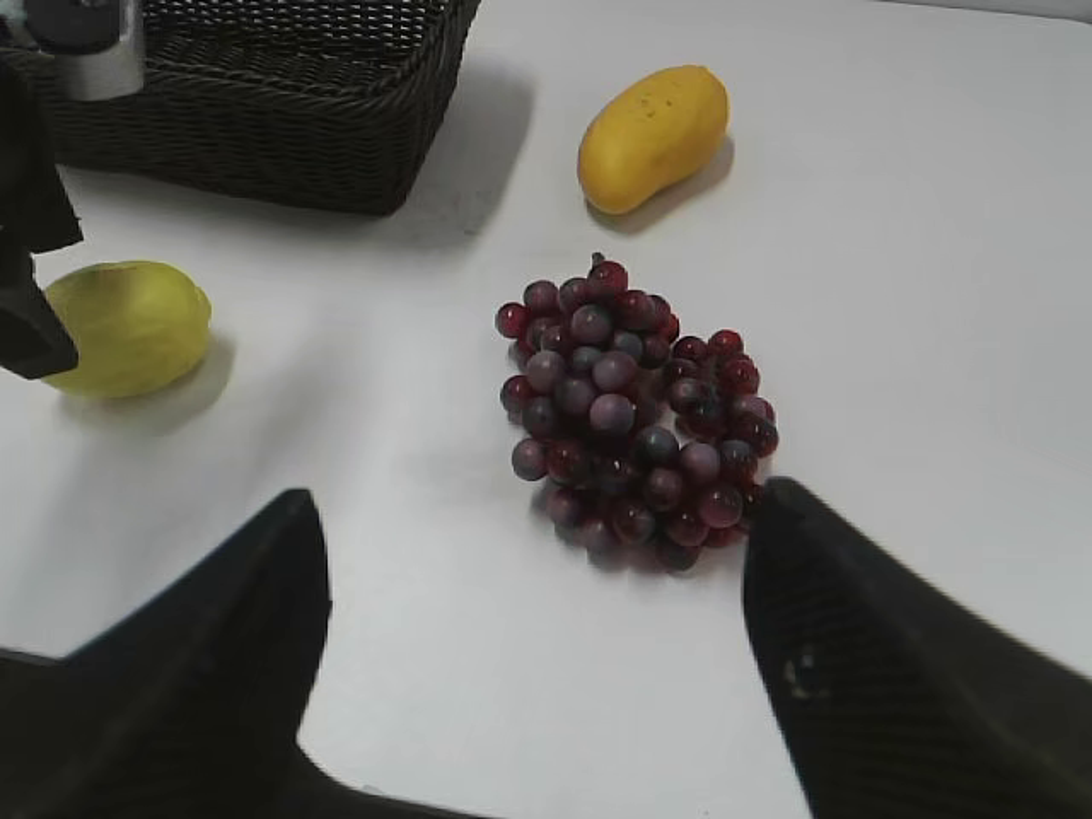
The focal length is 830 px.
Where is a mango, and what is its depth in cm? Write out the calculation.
Location: (652, 135)
Edges: (578, 180), (728, 91)
Size in pixels = √((728 - 578)² + (180 - 91)²) = 174 px
Actual size ≈ 9.1 cm
Distance = focal length · actual size / size in pixels = 830 · 9.1 / 174 = 43.4 cm
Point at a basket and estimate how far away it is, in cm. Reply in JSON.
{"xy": [275, 87], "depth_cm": 38.5}
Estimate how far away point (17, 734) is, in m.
0.066
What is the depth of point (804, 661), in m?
0.101
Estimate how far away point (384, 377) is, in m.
0.394
